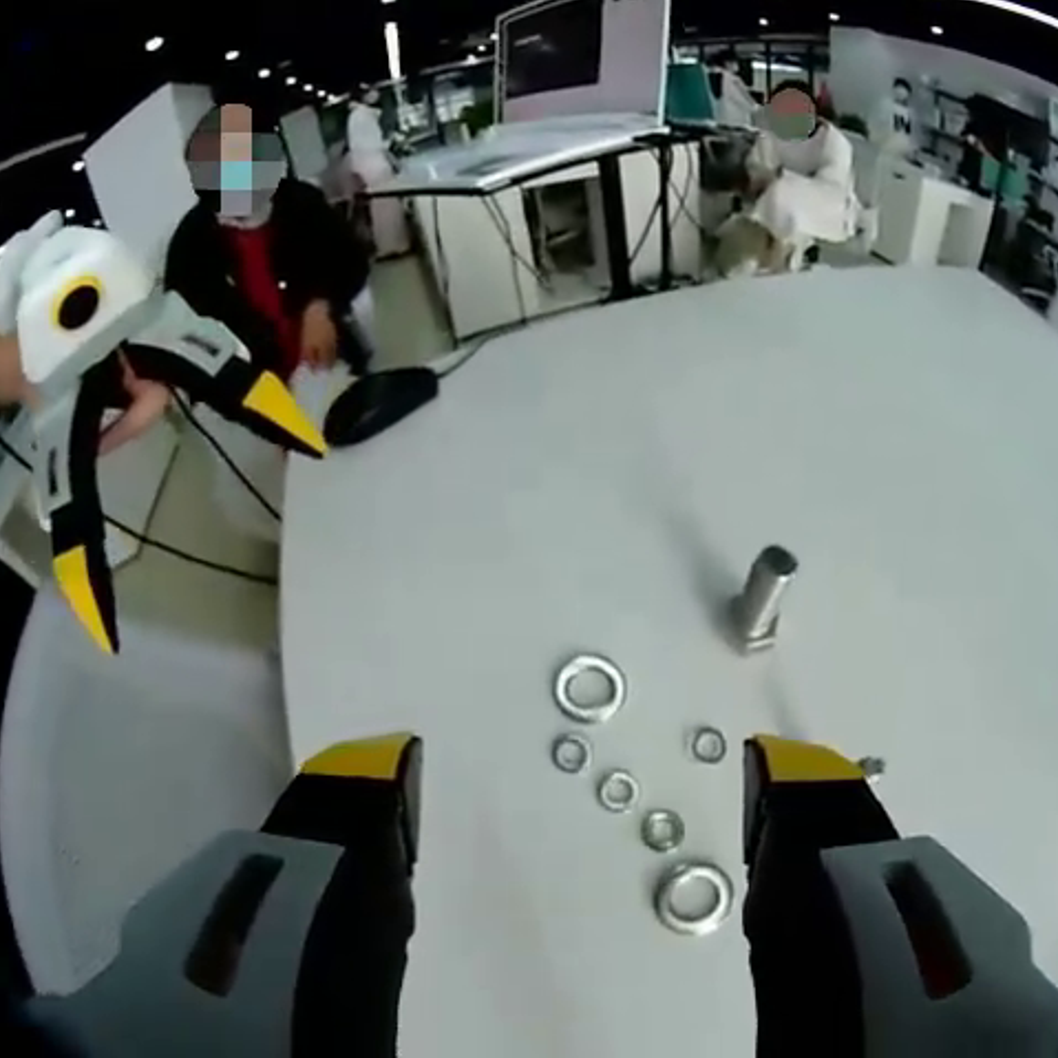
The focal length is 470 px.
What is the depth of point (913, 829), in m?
0.151
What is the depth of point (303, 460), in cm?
37.5
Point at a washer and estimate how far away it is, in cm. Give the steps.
Pixel: (590, 714)
Opposite edges: (555, 689), (623, 689)
Size in the image = 623 - 555 = 68 px
Physical size ≈ 3.5 cm
Distance = focal length * physical size / size in the image = 470 * 3.5 / 68 = 24.2 cm
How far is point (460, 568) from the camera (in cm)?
28.3
